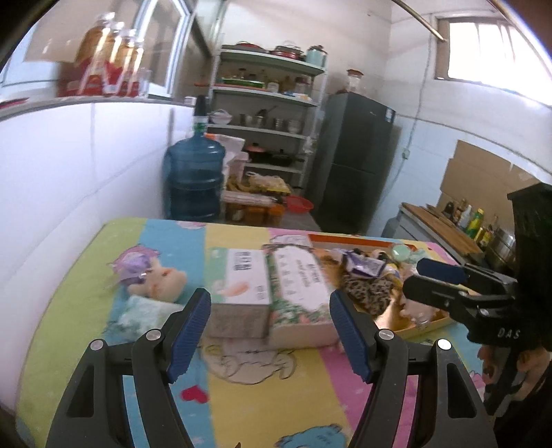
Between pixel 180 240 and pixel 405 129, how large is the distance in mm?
2334

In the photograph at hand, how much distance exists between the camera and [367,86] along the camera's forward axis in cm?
191.3

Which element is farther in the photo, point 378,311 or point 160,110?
point 160,110

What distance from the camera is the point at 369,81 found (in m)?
1.873

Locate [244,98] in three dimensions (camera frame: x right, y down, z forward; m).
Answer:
(-0.287, -1.402, 1.836)

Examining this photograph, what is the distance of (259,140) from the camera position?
2.079 meters

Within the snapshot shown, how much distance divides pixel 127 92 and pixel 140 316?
519 millimetres

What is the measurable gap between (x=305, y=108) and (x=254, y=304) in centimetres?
233.5

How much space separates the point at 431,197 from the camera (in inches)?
57.96

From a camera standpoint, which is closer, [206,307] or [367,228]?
[206,307]

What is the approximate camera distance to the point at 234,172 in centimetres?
139.2

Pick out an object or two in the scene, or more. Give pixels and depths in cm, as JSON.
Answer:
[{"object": "pale green tissue pack", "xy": [138, 312], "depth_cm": 18.9}, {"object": "leopard-print cloth", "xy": [369, 293], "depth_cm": 29.4}, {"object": "bright cartoon tablecloth", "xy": [242, 389], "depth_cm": 17.0}, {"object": "flowered box", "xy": [300, 286], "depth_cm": 23.4}, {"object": "small doll", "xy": [152, 276], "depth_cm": 23.5}]

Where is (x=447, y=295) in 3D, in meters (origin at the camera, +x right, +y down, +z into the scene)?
(0.122, 0.042, 0.106)

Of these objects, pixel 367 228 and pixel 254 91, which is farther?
pixel 367 228

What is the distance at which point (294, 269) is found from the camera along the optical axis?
25.8 centimetres

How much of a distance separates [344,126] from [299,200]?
0.953m

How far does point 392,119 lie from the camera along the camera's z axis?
1.600m

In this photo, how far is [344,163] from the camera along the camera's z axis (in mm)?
1867
